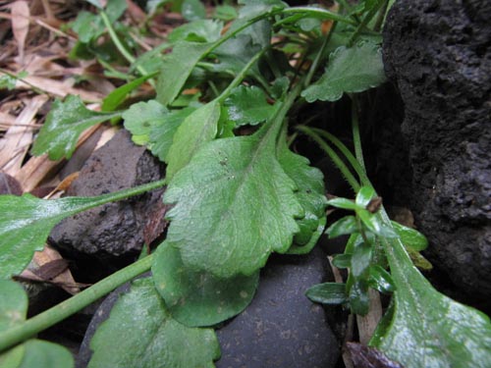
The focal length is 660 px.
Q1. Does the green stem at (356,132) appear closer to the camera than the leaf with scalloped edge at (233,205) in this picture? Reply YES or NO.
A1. NO

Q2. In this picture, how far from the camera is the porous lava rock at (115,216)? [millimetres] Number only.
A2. 219

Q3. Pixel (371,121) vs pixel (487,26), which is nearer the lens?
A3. pixel (487,26)

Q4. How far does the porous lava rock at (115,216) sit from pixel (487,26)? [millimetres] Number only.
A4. 128

